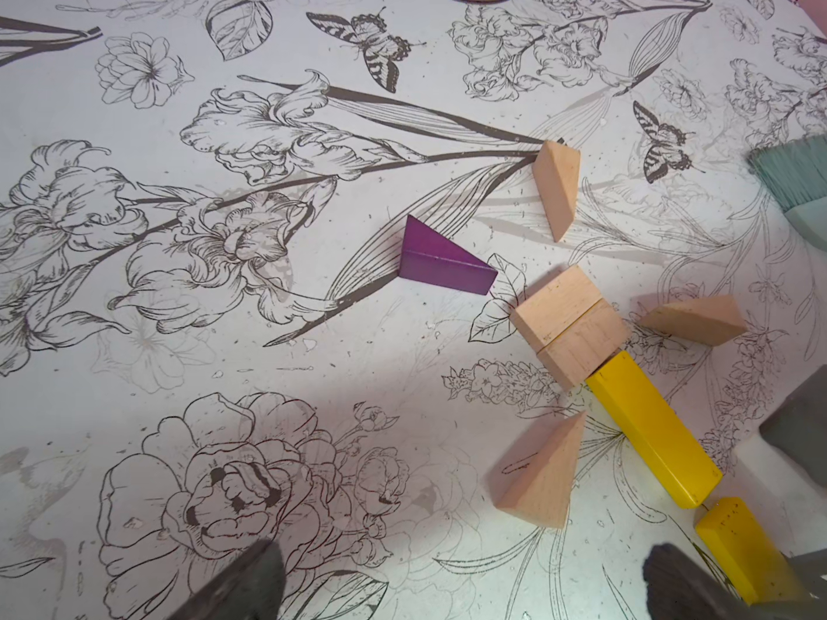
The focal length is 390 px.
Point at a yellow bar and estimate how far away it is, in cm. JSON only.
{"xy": [631, 399], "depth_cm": 24.3}
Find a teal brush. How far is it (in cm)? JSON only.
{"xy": [806, 171], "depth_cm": 37.8}
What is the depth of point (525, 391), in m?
0.24
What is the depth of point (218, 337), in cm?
21.6
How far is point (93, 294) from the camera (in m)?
0.21
